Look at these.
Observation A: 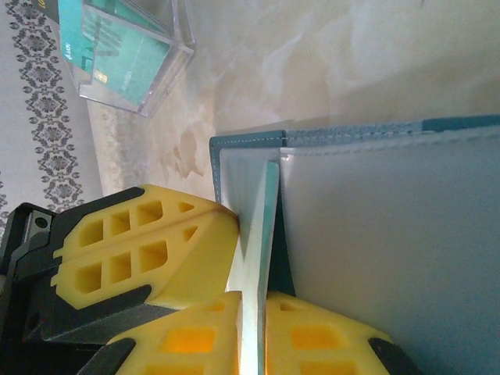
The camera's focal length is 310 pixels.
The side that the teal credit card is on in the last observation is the left.
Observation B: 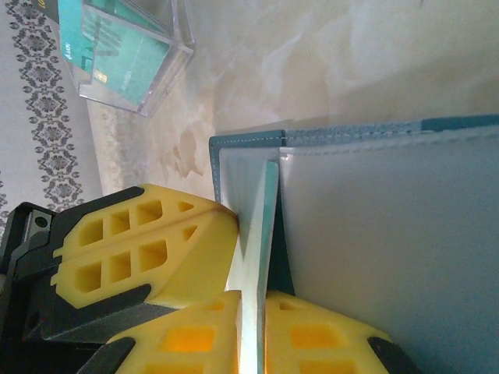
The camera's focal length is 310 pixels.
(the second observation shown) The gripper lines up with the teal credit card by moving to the left.
